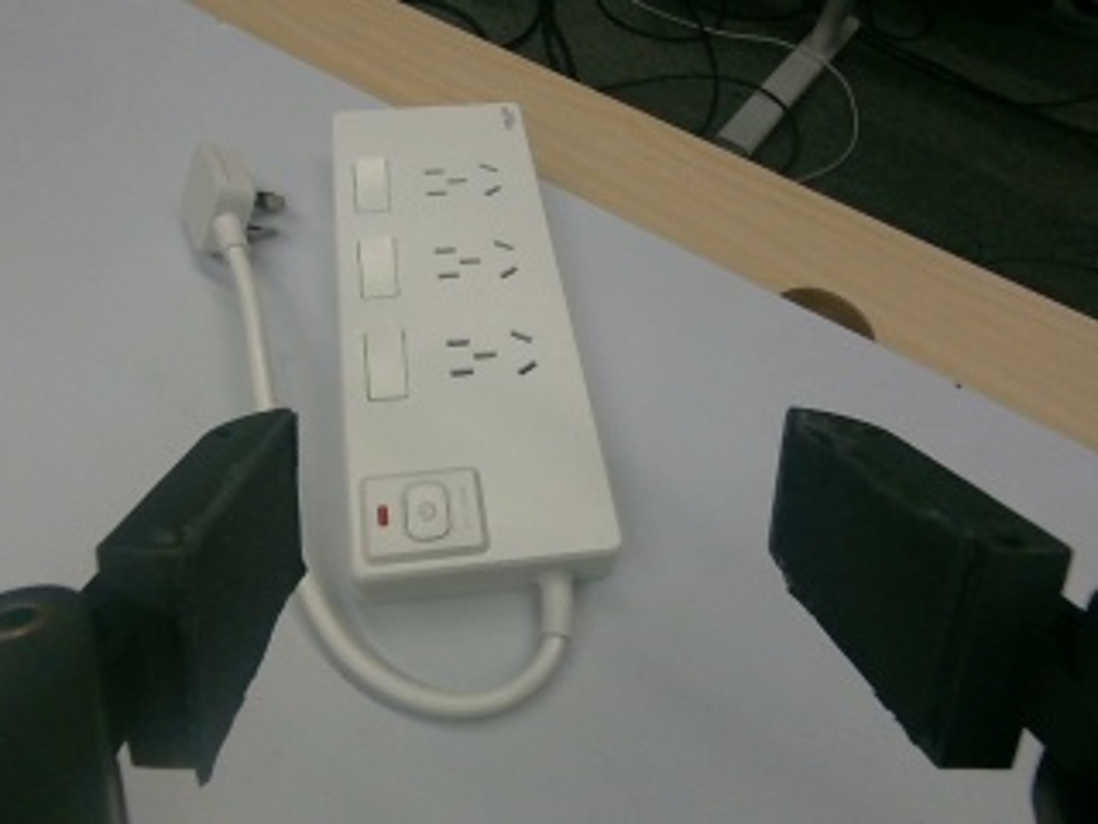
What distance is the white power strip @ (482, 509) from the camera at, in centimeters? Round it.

23 centimeters

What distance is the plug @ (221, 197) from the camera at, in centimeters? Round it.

29 centimeters

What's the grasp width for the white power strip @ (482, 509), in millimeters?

82 millimeters

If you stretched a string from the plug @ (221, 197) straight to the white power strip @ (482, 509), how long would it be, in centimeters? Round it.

16 centimeters

